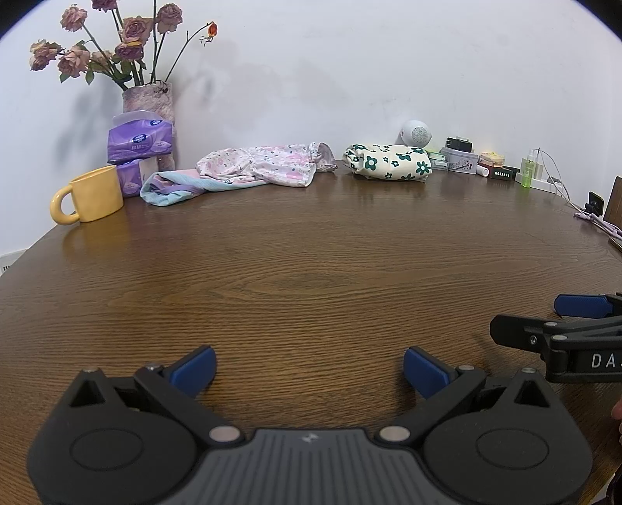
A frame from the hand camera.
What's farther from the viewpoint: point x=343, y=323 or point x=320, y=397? point x=343, y=323
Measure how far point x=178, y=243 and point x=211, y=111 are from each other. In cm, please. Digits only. 52.1
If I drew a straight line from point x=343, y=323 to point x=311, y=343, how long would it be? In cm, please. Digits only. 2.8
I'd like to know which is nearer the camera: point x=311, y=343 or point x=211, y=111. point x=311, y=343
